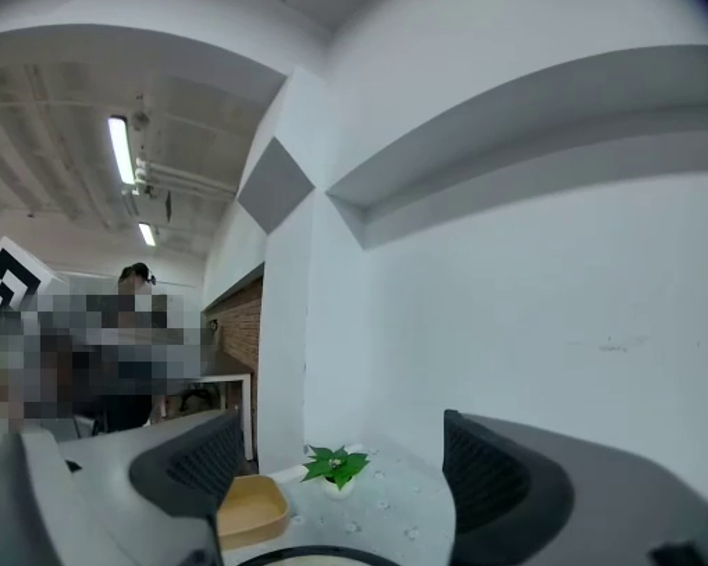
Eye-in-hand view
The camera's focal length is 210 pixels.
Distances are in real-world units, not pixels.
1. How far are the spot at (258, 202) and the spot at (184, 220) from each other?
367.6 centimetres
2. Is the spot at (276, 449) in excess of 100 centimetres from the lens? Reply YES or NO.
NO
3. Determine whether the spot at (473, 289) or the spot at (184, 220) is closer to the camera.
The spot at (473, 289)
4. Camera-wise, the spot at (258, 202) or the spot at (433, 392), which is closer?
The spot at (433, 392)
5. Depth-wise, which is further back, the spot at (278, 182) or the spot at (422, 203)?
The spot at (278, 182)
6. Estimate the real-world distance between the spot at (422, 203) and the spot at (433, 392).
46.3 centimetres
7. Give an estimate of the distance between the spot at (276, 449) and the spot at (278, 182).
86.9 centimetres
